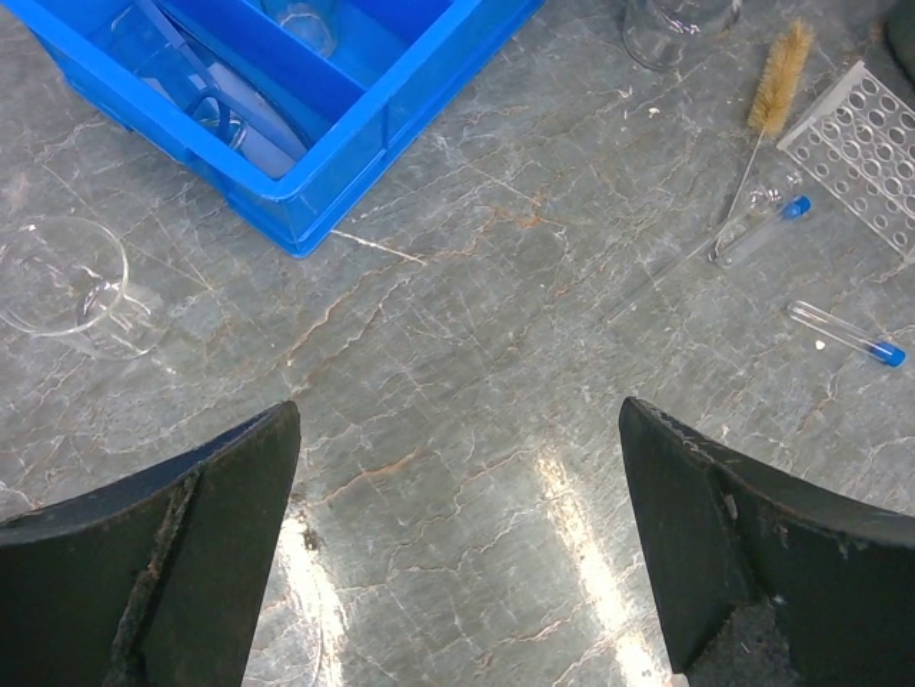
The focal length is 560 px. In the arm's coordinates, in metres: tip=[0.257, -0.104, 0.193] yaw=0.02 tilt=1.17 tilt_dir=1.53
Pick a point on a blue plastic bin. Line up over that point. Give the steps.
Blue plastic bin: at (408, 53)
Going straight down, the gripper lands at: (421, 468)
Gap right in the picture ≈ -0.016 m
Gap up in the picture ≈ 0.202 m
Picture right, in the arm's axes = (cos(yaw), sin(yaw)) = (cos(0.02), sin(0.02)) = (1.000, 0.020)
Picture up, in the arm's axes = (-sin(yaw), cos(yaw)) = (-0.020, 1.000)
Move = gap right * picture right + gap up * picture up = -0.016 * (1.000, 0.020) + 0.202 * (-0.020, 1.000) = (-0.020, 0.202) m
New position = tip + move = (0.257, -0.104) + (-0.020, 0.202) = (0.237, 0.098) m
Distance to move = sqrt((-0.020)^2 + 0.202^2) = 0.203 m
Lined up already (within 0.02 m)? 0.203 >= 0.02, so no
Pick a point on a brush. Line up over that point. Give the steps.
Brush: at (789, 50)
Going straight down, the gripper lands at: (421, 468)
Gap right in the picture ≈ 0.266 m
Gap up in the picture ≈ 0.302 m
Picture right, in the arm's axes = (cos(yaw), sin(yaw)) = (cos(0.02), sin(0.02)) = (1.000, 0.020)
Picture up, in the arm's axes = (-sin(yaw), cos(yaw)) = (-0.020, 1.000)
Move = gap right * picture right + gap up * picture up = 0.266 * (1.000, 0.020) + 0.302 * (-0.020, 1.000) = (0.260, 0.307) m
New position = tip + move = (0.257, -0.104) + (0.260, 0.307) = (0.517, 0.203) m
Distance to move = sqrt(0.260^2 + 0.307^2) = 0.402 m
Lined up already (within 0.02 m)? 0.402 >= 0.02, so no
